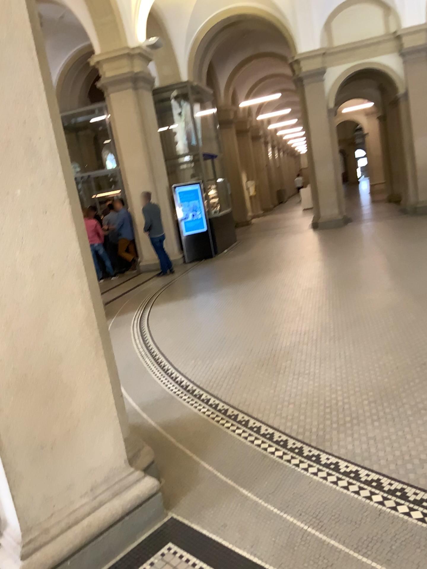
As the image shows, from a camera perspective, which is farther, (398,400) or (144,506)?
(398,400)

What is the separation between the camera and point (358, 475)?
2.31 m

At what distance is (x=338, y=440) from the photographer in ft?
8.68

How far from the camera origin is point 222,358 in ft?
14.1

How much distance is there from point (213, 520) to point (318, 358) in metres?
1.99

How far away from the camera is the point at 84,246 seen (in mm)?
2133

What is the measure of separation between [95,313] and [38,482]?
0.73m

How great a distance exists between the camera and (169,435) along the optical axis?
305 cm

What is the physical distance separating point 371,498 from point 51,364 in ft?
5.02

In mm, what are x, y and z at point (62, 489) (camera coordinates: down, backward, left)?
(870, -2002, 641)

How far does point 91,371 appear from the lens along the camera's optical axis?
6.90 feet

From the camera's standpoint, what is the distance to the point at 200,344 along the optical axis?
4746 mm

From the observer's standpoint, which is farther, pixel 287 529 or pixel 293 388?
pixel 293 388

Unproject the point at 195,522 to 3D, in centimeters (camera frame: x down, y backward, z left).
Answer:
(110, -218, 9)

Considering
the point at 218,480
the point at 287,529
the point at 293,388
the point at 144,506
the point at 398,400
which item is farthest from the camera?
the point at 293,388

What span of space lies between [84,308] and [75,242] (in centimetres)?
29

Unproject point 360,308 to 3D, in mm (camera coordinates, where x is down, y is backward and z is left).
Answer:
(270, -4906, -1509)

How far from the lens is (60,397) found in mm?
1994

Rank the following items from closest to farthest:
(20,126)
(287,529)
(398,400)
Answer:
(20,126)
(287,529)
(398,400)

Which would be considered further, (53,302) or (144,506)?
(144,506)

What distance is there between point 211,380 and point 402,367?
1454mm

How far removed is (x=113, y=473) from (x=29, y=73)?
1.77m

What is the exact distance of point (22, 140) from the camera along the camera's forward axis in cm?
187
